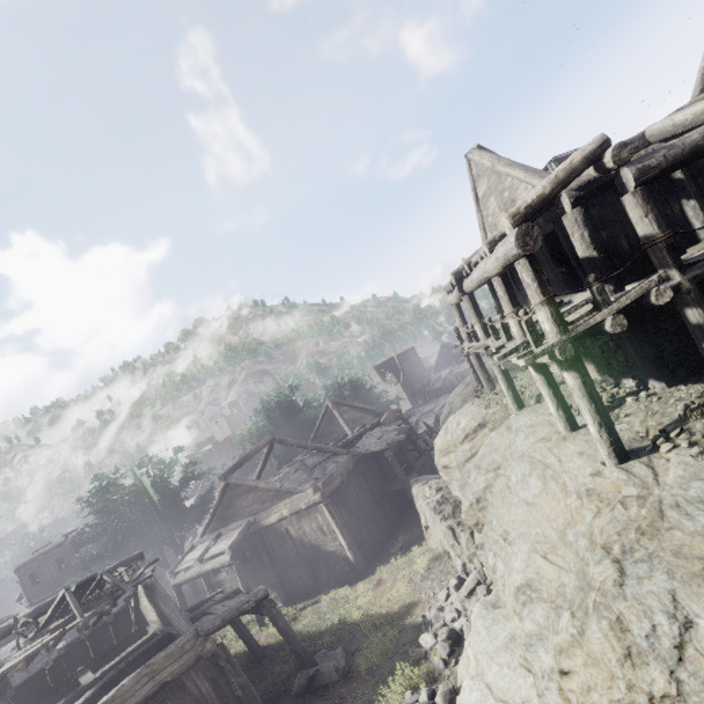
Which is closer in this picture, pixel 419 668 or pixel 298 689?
pixel 419 668

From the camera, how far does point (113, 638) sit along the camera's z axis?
19219mm

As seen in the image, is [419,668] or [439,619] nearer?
[419,668]

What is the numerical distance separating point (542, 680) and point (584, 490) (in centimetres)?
352

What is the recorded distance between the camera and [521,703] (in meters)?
8.26

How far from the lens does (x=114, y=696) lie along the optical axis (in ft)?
39.4

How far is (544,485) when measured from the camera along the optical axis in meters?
9.93

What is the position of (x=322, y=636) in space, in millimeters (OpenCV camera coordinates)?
(-1148, 11413, 17506)

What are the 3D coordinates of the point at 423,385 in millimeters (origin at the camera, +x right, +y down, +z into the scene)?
(9233, 4303, 55880)

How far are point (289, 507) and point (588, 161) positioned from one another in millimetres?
20124

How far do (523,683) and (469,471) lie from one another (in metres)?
8.56

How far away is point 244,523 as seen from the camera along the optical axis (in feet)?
77.0

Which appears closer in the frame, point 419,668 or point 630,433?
point 630,433

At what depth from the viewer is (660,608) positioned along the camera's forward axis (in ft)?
16.3

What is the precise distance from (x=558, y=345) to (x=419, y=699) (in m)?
9.34

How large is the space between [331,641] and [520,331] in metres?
14.0

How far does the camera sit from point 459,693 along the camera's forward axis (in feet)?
33.9

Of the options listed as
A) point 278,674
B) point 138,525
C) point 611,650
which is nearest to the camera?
point 611,650

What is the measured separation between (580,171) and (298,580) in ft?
73.5

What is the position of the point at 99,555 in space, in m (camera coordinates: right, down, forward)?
(-19.94, 16.13, 34.82)

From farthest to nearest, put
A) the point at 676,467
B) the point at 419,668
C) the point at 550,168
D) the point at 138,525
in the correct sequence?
the point at 138,525
the point at 550,168
the point at 419,668
the point at 676,467

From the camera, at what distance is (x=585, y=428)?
1049 centimetres

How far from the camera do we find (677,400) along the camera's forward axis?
9.09 metres
